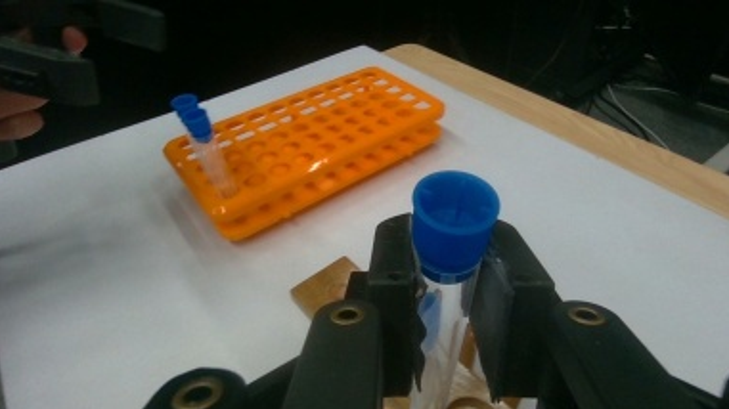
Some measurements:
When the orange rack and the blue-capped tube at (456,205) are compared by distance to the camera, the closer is the blue-capped tube.
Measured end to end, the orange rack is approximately twenty-four centimetres.
